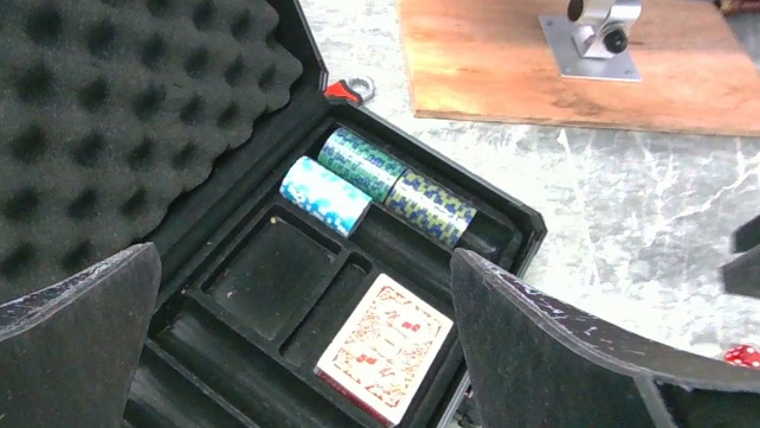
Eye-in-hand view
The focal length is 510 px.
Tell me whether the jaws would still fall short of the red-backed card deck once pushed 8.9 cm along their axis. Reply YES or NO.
NO

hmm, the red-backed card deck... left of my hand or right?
right

